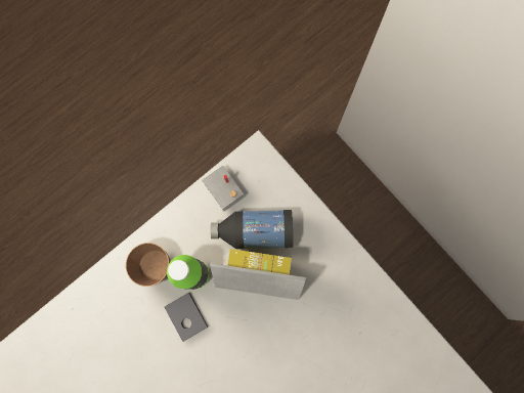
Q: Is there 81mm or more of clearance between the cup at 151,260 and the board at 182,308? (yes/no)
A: No
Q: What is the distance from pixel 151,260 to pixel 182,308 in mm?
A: 105mm
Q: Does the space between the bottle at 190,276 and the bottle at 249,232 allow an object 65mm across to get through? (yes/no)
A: No
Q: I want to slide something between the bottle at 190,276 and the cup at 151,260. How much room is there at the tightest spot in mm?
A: 8mm
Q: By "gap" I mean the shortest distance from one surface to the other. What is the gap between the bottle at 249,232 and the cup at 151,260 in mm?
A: 80mm
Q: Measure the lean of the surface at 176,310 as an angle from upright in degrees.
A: 90 degrees
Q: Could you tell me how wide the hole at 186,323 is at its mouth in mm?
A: 18mm
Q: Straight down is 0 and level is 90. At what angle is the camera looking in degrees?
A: 11 degrees
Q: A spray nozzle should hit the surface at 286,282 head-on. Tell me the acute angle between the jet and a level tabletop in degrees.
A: 14 degrees
